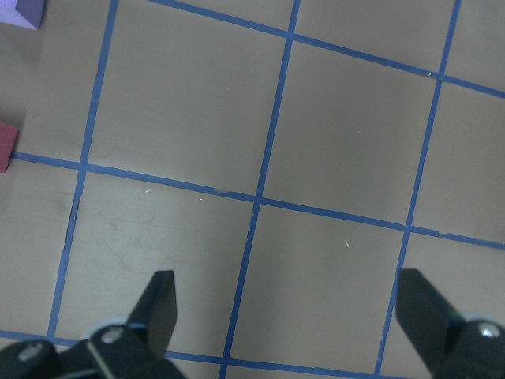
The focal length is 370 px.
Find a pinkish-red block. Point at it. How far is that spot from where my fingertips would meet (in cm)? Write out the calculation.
Where the fingertips would meet: pixel (285, 278), depth: about 15.9 cm
Pinkish-red block: pixel (6, 145), depth: about 45.3 cm
Ahead = object depth - fingertip depth = 45.3 - 15.9 = 29.4 cm
Right of the fingertips: about -32.2 cm
Down from the fingertips: about -9.1 cm
Total distance = sqrt(ahead^2 + right^2 + down^2) = sqrt(29.4^2 + (-32.2)^2 + (-9.1)^2) = 44.5 cm
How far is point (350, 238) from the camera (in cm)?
55.1
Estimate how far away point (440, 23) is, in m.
0.557
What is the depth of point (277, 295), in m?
0.537
